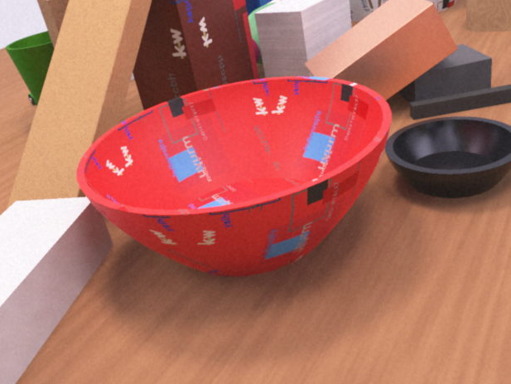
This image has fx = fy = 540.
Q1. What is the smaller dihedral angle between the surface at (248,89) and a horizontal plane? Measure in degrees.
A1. 77°

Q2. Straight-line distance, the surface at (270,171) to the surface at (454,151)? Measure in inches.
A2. 4.4 inches

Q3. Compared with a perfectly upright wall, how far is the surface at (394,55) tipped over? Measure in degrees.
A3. 0°

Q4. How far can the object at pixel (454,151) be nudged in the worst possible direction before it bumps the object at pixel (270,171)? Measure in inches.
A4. 0.8 inches

